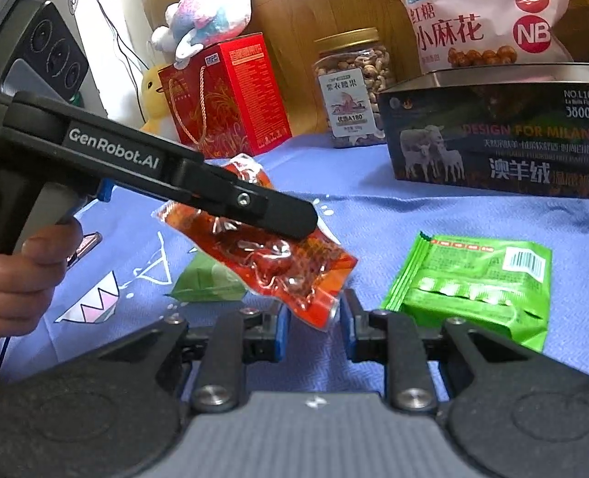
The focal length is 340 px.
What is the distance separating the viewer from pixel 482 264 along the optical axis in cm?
14.5

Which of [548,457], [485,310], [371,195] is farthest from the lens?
[371,195]

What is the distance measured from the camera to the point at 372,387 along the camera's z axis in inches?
5.23

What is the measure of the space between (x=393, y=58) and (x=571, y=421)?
1.609ft

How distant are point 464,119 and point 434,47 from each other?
6.86 inches

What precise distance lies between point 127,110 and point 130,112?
1.0cm

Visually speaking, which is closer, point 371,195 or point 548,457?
point 548,457

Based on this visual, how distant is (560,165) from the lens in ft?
0.580

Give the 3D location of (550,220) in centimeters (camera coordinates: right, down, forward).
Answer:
(15.4, -0.8, 16.4)

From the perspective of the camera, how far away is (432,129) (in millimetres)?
247

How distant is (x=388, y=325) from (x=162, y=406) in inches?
2.53

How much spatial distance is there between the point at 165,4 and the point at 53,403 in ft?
2.702

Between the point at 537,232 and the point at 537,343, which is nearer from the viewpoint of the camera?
the point at 537,343

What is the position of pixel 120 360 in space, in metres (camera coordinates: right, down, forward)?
(-0.041, 0.029, 0.069)

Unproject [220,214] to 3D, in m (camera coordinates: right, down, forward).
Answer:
(-0.028, -0.009, 0.129)

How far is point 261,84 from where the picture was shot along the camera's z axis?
511 millimetres

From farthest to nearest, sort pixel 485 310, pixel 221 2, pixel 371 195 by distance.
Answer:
pixel 221 2
pixel 371 195
pixel 485 310

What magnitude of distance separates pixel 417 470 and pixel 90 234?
489 millimetres

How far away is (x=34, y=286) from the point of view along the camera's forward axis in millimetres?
130

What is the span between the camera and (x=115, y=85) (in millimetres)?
762

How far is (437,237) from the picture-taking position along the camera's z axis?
0.570 feet

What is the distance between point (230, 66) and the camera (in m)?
0.460

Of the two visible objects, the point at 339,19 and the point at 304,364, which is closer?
the point at 304,364
